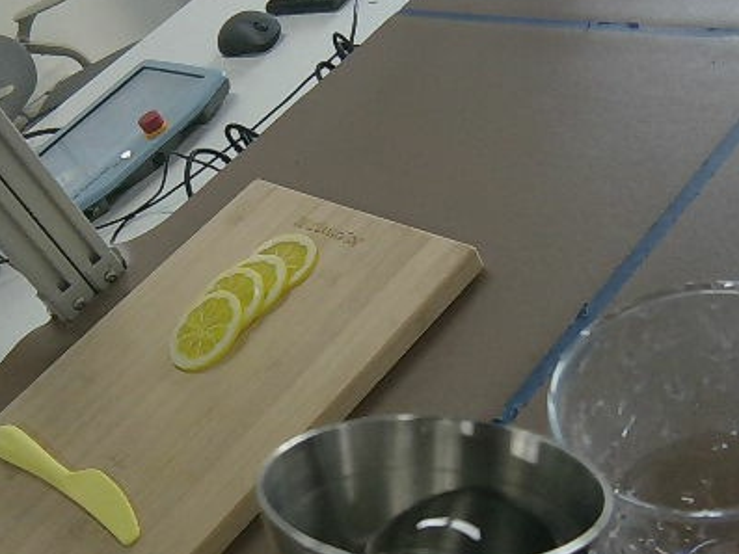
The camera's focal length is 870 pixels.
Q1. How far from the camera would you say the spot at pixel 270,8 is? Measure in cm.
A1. Roughly 128.3 centimetres.

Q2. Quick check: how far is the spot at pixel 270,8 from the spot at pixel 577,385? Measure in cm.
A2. Roughly 117.5 centimetres.

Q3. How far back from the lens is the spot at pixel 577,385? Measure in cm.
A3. Roughly 20.2 centimetres.

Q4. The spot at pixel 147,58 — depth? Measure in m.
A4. Roughly 1.357 metres.

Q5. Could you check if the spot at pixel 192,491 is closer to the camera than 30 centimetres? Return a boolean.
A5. False

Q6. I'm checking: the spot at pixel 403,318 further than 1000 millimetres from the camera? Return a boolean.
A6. False

